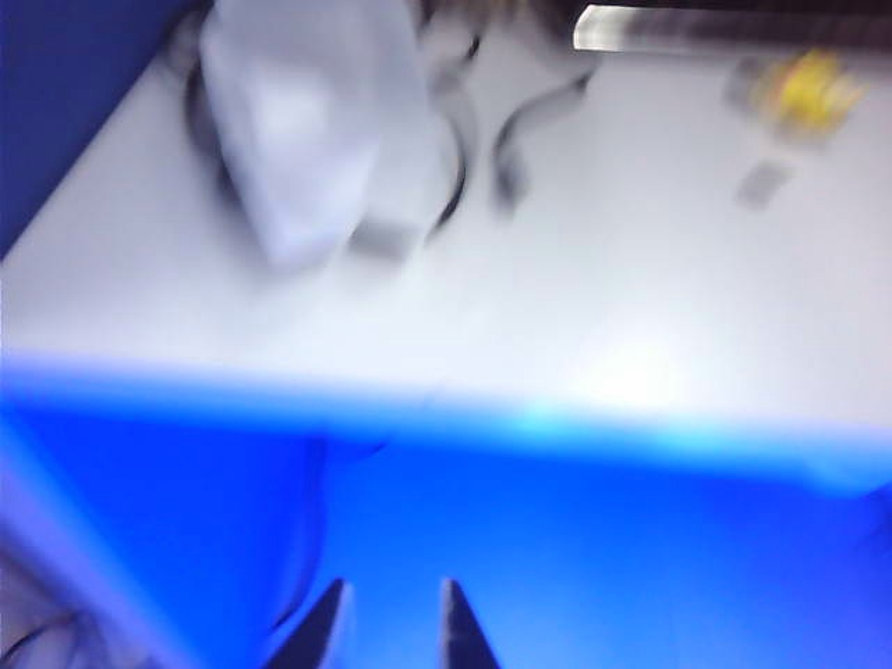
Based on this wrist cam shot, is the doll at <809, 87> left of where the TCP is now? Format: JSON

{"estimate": false}

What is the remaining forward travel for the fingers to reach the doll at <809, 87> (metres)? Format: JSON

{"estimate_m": 0.336}

